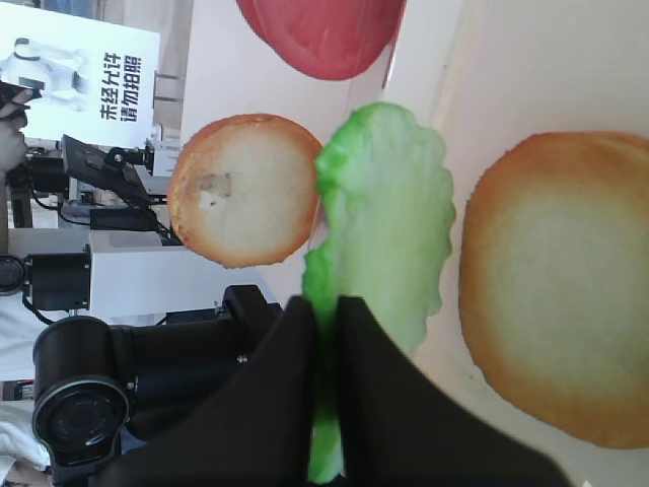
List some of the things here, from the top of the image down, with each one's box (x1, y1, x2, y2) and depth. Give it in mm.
- white tray: [416, 0, 649, 487], 187 mm
- white paper sign: [0, 3, 159, 148], 2271 mm
- round bread bun: [168, 114, 321, 268], 276 mm
- round bread bun: [459, 132, 649, 448], 160 mm

